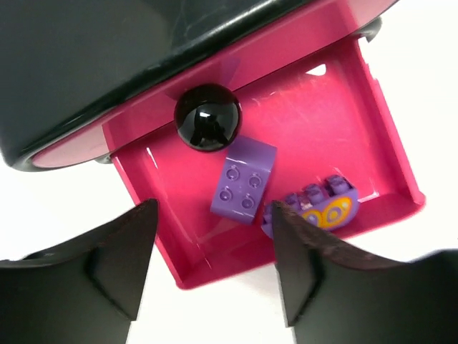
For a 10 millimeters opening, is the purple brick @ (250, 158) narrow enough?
no

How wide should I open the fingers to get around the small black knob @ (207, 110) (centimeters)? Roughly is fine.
3 centimeters

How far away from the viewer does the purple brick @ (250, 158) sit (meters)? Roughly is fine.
0.19 meters

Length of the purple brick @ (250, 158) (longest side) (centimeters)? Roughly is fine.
6 centimeters

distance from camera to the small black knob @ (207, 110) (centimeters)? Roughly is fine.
12 centimeters

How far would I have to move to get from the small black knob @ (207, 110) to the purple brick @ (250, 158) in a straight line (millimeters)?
83 millimeters

